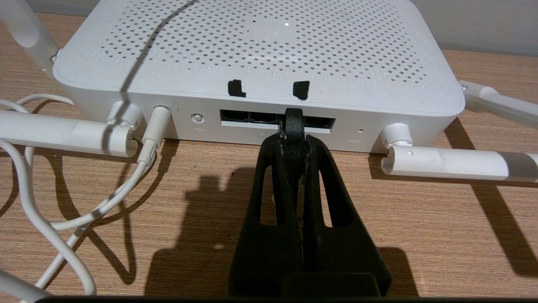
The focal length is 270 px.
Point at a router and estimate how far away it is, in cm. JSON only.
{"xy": [232, 60], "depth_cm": 14.8}
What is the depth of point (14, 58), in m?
0.21
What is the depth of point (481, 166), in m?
0.13
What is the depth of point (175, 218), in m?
0.14
